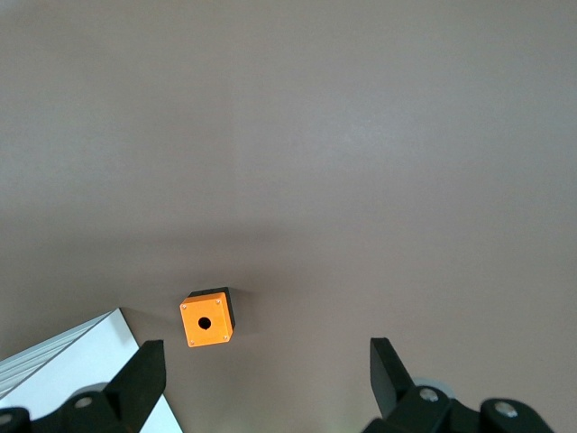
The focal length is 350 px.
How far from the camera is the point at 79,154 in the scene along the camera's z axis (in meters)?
0.62

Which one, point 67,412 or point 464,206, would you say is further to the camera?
point 464,206

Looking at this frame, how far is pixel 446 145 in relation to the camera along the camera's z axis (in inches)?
23.70

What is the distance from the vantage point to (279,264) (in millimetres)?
638

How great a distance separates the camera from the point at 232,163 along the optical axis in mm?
616

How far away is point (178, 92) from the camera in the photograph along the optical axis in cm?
60.2

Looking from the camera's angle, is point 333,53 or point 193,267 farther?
point 193,267

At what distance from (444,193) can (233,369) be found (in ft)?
1.67

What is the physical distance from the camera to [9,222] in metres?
0.64

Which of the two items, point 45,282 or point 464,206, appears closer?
point 464,206

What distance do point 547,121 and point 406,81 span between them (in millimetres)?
253

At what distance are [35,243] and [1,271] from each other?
9.1 cm

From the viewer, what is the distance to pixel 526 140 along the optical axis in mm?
597

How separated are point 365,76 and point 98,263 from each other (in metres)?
0.59

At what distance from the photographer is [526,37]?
0.57 metres

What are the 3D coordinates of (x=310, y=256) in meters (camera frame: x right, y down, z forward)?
(0.036, 0.070, 0.635)

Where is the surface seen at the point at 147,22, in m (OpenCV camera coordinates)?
(-0.244, -0.333, 0.588)

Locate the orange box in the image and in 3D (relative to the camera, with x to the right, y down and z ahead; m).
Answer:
(206,317), at (-0.146, 0.172, 0.600)
